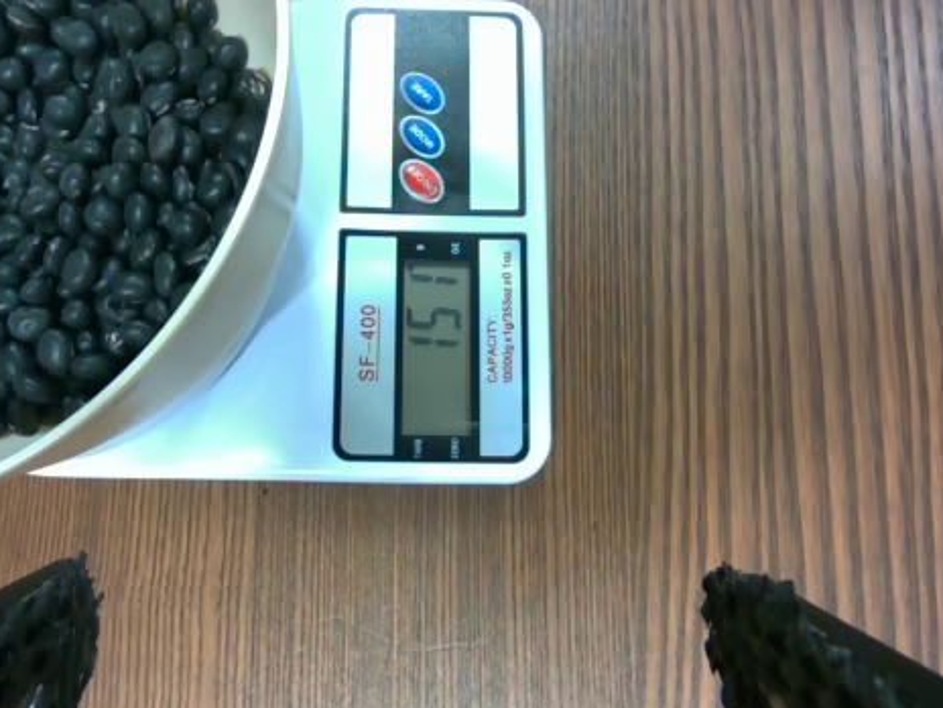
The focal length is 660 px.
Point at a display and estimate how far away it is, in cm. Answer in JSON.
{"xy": [437, 281], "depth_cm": 19.5}
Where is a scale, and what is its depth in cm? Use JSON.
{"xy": [383, 387], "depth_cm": 19.0}
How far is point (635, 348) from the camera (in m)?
0.21
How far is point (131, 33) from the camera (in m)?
0.17
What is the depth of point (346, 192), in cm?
19.8
